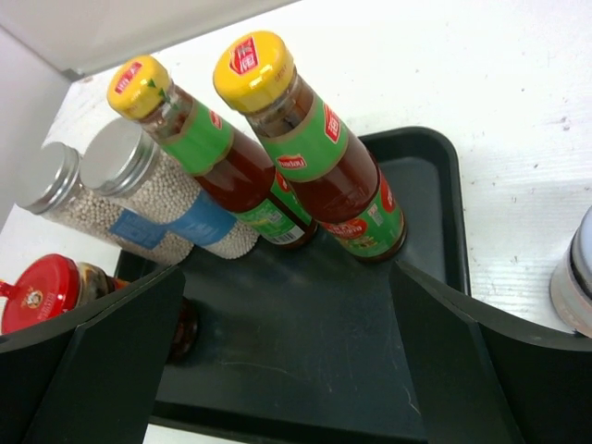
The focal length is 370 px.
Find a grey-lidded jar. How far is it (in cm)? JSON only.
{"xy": [52, 191], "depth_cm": 26.2}
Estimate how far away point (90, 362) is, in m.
0.08
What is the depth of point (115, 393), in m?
0.09
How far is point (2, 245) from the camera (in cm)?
57.1
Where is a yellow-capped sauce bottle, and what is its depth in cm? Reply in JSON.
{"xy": [338, 182], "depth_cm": 19.1}
